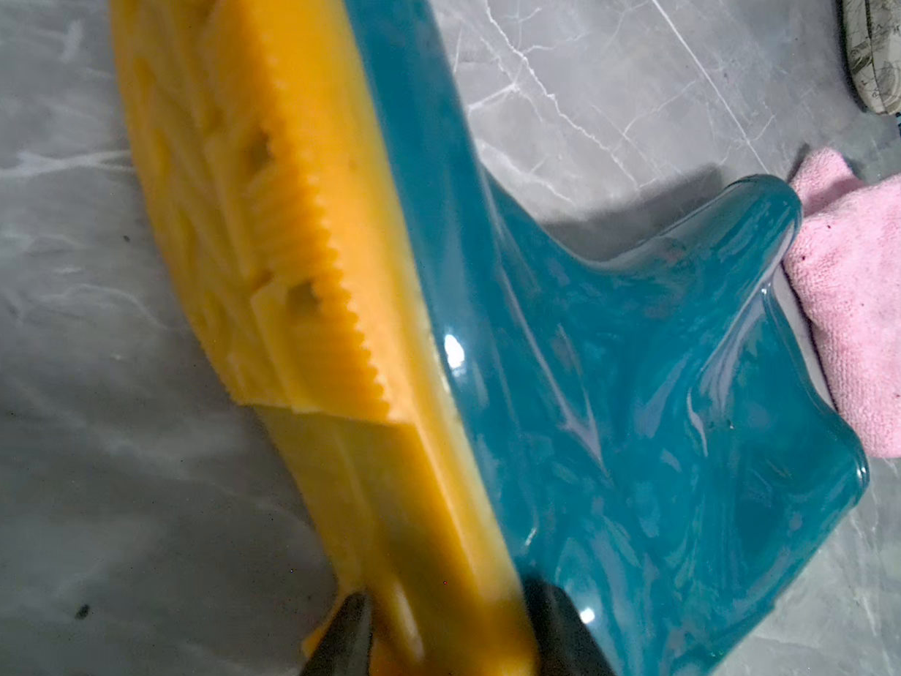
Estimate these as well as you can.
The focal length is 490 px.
wrist-cam fingertip alignment to the sole near x=423, y=554: 6 mm to the left, 25 mm up
the pink fuzzy cloth near x=852, y=258 distance along gripper axis: 234 mm
hand lateral shift for the pink fuzzy cloth near x=852, y=258: 247 mm to the right
